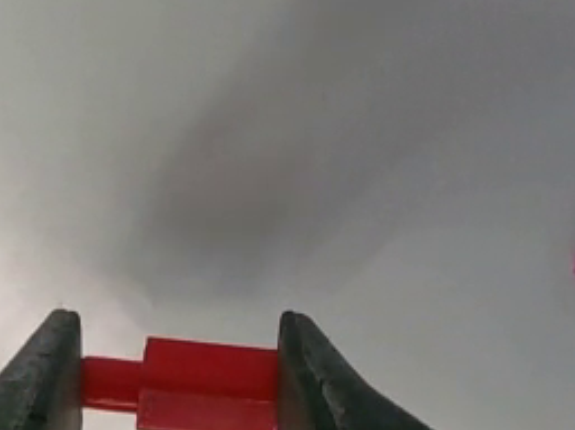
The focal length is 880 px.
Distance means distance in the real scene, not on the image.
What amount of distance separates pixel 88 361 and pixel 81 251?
0.091 feet

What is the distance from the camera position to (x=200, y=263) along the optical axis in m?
0.17

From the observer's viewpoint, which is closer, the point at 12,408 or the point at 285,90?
the point at 12,408

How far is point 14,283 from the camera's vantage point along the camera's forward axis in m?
0.16

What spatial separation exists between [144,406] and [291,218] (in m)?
0.05

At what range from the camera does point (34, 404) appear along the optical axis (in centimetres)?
9.8

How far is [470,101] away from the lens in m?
0.17

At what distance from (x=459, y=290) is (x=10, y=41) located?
98mm

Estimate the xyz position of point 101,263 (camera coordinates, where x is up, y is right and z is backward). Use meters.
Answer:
(-0.009, -0.036, -0.164)

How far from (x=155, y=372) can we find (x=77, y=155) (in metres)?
0.04

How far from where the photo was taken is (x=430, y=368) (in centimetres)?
18.3

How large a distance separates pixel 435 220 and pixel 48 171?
74 millimetres

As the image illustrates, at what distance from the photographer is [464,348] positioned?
183 millimetres

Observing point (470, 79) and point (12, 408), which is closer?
point (12, 408)

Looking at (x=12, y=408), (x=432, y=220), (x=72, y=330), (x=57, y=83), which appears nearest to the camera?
(x=12, y=408)

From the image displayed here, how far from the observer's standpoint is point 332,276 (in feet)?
0.57

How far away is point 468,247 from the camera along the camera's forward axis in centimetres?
17.6

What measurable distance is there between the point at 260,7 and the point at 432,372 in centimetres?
8.2

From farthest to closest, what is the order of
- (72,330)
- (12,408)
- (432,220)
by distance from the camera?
(432,220), (72,330), (12,408)

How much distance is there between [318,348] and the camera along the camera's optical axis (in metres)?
0.12

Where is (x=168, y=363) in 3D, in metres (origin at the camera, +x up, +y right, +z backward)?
(-0.024, -0.020, -0.141)

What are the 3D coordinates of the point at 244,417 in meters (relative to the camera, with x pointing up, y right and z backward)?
(-0.033, -0.007, -0.142)
